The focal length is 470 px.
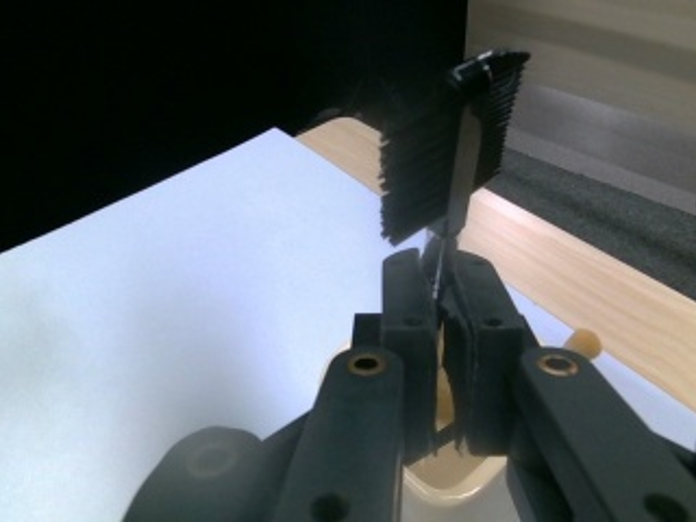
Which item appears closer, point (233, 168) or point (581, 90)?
point (233, 168)

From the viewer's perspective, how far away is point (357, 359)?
0.072 metres

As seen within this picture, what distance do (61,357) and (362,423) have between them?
39.1cm

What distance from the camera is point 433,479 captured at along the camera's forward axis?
0.528ft

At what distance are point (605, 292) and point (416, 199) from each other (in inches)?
13.06

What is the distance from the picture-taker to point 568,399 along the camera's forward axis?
0.060m

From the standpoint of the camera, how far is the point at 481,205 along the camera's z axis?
45.7 centimetres

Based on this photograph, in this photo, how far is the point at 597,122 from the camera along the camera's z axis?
57.87 inches

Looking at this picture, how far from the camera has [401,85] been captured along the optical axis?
1201 millimetres

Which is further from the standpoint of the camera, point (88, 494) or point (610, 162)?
point (610, 162)

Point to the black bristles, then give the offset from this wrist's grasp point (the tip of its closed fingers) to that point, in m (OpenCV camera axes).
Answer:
[449, 142], offset (-0.001, -0.028, -0.027)

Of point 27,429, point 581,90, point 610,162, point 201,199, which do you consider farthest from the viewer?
point 610,162

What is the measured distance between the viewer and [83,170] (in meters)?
0.888

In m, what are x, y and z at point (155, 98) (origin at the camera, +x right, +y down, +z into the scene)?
(-0.350, -0.297, 0.897)

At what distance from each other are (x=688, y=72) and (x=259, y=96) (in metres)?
1.025

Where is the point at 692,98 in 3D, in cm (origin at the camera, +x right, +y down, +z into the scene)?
(86.1, -40.6, 109.9)

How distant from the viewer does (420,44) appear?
1.165 meters

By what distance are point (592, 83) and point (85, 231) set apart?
1.341 m
